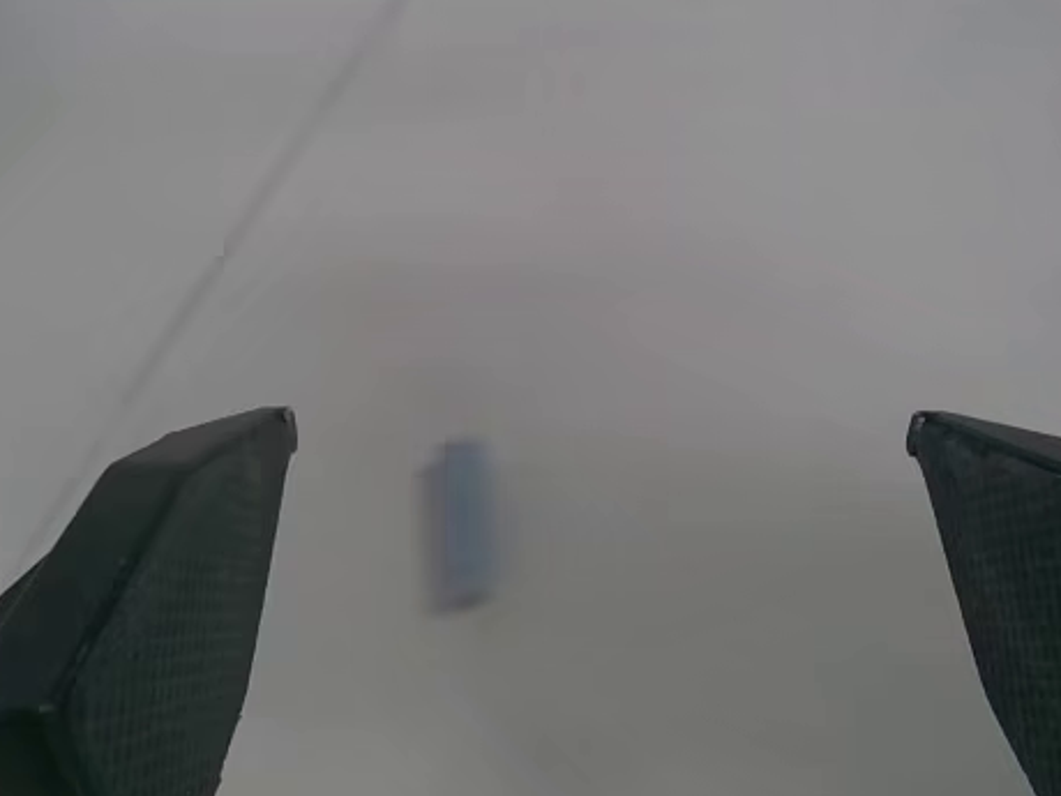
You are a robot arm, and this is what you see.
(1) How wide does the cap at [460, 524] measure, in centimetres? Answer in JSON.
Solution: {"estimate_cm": 1.4}
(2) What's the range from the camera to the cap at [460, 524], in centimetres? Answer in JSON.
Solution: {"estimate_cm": 18.1}
